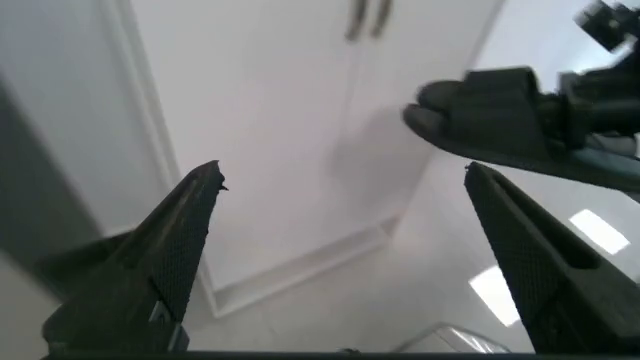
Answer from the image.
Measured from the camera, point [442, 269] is 911 mm away.
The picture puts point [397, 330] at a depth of 791 mm.
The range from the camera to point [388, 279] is 875 mm.
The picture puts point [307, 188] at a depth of 587 mm.
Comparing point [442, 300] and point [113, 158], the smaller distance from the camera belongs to point [113, 158].
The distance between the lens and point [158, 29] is 299 mm.
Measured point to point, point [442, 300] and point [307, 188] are 529 mm apart.
